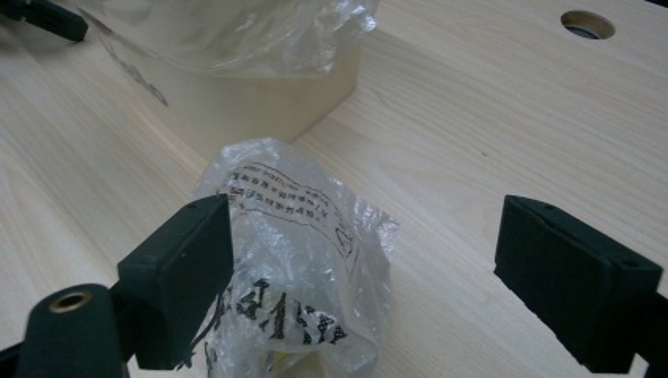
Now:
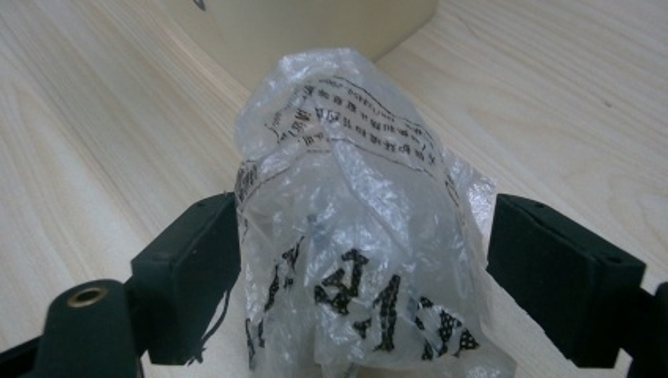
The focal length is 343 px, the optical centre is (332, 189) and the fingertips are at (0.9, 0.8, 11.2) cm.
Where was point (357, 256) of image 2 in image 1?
[262, 282]
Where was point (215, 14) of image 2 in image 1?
[175, 110]
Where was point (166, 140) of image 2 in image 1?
[138, 205]
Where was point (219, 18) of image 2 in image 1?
[179, 112]
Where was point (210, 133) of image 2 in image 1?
[175, 196]
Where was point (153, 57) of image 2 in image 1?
[126, 136]
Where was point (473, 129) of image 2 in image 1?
[383, 180]
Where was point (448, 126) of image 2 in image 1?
[364, 179]
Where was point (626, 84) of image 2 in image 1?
[497, 137]
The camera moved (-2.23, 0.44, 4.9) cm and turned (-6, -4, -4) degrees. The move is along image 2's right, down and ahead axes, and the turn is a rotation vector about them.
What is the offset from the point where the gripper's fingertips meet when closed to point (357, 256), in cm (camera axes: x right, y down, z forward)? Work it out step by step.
Match in image 1: (262, 282)
Lens distortion: small
Without the rotation = (262, 282) rotated by (6, 4, 4) degrees = (283, 239)
Disparity in x = 283 − 357 = -74 px
Pixels from centre = 283 − 332 = -49 px
Depth = (focal length × move right − pixels from centre × move ahead) / disparity = (343 × (-2.23) − (-49) × 4.9) / (-74) = (-764.89 − (-240.1)) / (-74) = -524.79 / (-74) = 7.1 cm
Right of the camera = (x − centre x) × depth / focal length = (357 − 332) × 7.1 / 343 = 0.5 cm
Down from the camera = (y − centre y) × depth / focal length = (256 − 189) × 7.1 / 343 = 1.4 cm
Offset = (right, down, depth) − fingertips = (0.5, 1.4, 7.1) − (0.9, 0.8, 11.2) = (-0.4, 0.6, -4.1) cm
Between the fingers? maybe
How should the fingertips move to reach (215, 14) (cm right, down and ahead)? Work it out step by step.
Match in image 1: (175, 110)
Lens distortion: small
Without the rotation = (175, 110) rotated by (6, 4, 4) degrees = (206, 64)
Disparity in y = 64 − 14 = 50 px
Pixels from centre = 64 − 189 = -125 px
Depth = (focal length × move down − pixels from centre × move ahead) / disparity = (343 × 0.44 − (-125) × 4.9) / 50 = (150.92 − (-612.5)) / 50 = 763.42 / 50 = 15.3 cm
Right of the camera = (x − centre x) × depth / focal length = (215 − 332) × 15.3 / 343 = -5.2 cm
Down from the camera = (y − centre y) × depth / focal length = (14 − 189) × 15.3 / 343 = -7.8 cm
Offset = (right, down, depth) − fingertips = (-5.2, -7.8, 15.3) − (0.9, 0.8, 11.2) = (-6.1, -8.6, 4.1) cm
Between the fingers? no
